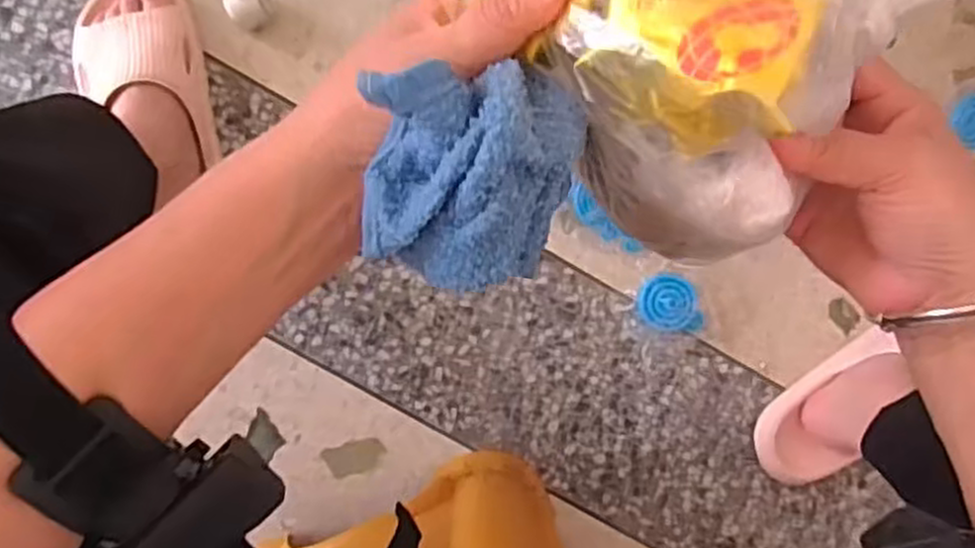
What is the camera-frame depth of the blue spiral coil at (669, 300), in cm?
74.1
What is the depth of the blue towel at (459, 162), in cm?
25.4
